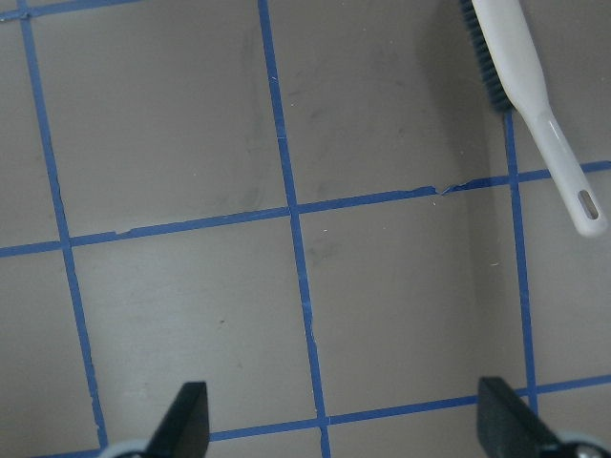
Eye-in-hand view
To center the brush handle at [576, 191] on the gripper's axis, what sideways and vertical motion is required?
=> Shift 229 mm right and 70 mm up.
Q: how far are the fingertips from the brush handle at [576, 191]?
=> Something like 341 mm.
